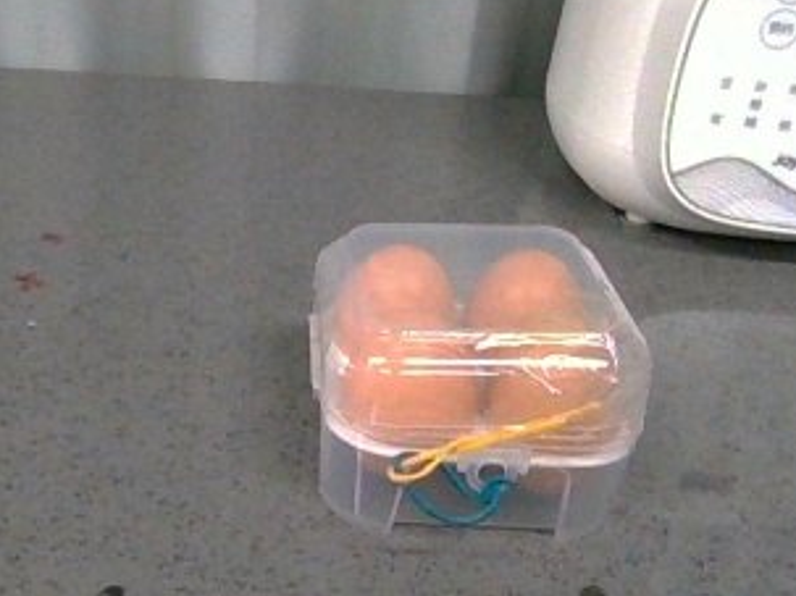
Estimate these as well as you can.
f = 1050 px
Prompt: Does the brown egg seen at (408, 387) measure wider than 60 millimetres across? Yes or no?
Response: no

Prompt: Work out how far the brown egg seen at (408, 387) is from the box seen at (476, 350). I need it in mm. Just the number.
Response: 25

